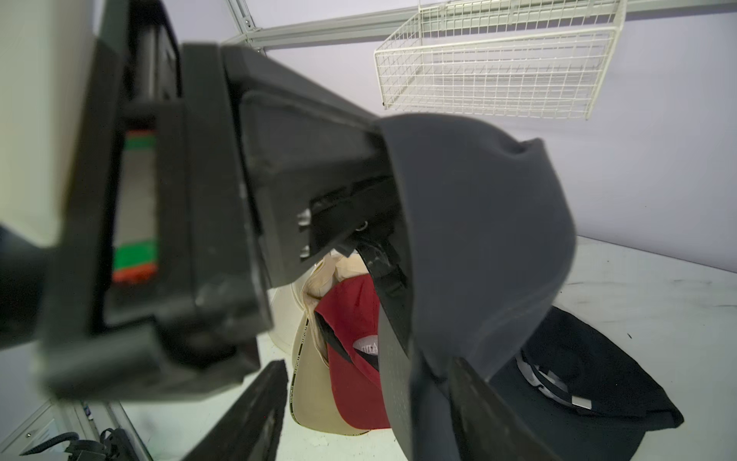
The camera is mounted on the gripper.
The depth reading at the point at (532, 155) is 101 millimeters.
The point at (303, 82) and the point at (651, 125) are 549 millimeters apart.
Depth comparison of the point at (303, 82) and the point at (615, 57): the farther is the point at (615, 57).
